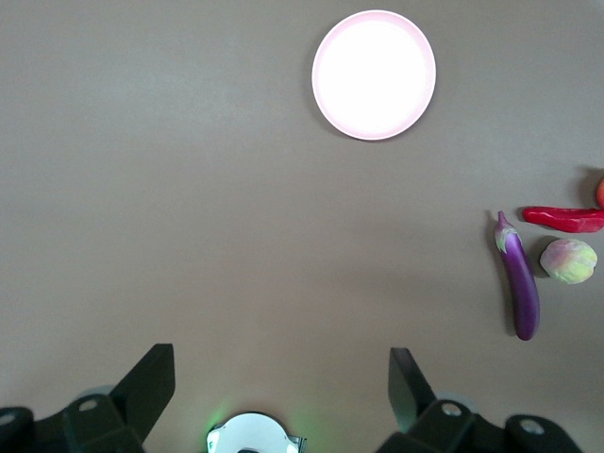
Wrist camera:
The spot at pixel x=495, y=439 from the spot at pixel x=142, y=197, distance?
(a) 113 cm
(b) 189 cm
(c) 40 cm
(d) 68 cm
(d) 68 cm
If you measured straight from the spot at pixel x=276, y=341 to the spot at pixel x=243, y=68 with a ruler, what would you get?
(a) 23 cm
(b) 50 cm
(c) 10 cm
(b) 50 cm
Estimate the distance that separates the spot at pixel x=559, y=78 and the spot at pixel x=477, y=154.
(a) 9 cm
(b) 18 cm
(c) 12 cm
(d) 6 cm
(b) 18 cm
